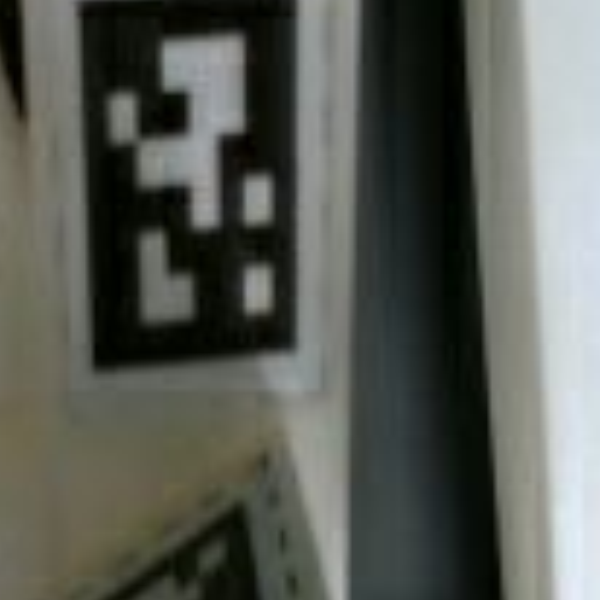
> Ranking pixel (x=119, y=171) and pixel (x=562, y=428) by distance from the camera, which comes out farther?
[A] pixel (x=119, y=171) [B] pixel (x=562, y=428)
B
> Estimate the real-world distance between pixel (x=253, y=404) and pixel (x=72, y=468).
1.8cm
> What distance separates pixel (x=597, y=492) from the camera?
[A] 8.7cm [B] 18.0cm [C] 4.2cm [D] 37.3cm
B
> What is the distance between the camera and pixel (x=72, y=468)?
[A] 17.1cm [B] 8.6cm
B
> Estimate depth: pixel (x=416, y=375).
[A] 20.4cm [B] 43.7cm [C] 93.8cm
A
